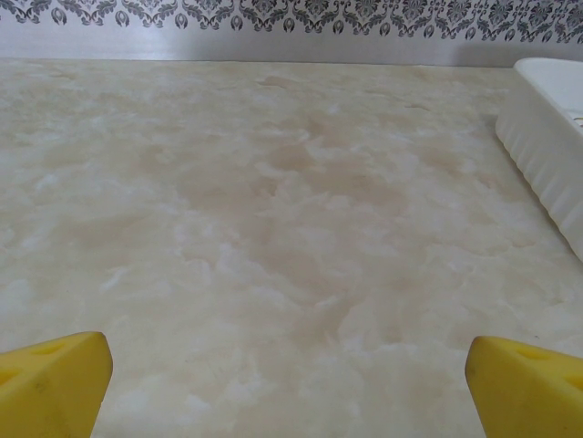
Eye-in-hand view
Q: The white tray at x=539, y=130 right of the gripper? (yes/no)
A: yes
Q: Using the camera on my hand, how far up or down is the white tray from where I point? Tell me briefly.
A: Go 1.6cm up.
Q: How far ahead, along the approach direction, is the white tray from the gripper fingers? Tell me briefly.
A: That'd be 20.6cm.
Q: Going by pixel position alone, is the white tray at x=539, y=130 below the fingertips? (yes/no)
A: No.
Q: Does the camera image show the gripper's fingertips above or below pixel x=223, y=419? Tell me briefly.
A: In the camera image, the gripper's fingertips are above pixel x=223, y=419.
